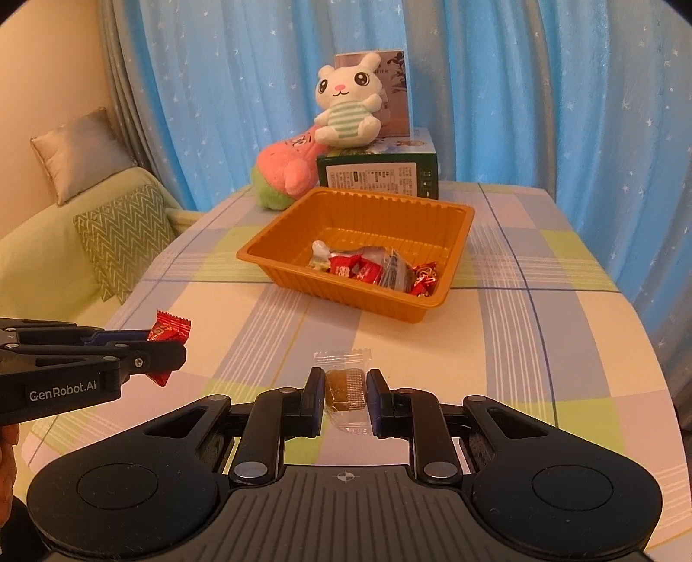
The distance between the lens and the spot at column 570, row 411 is 24.8 centimetres.
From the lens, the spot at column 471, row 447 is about 7.6 centimetres away.
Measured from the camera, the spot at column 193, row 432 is 6.7 centimetres away.
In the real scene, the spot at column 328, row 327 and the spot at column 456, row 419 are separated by 30.2 centimetres, point to point.
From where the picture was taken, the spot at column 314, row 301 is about 42.1 centimetres away.
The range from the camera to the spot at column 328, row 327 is 38.3 centimetres.
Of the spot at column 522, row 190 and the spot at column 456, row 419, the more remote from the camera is the spot at column 522, row 190.
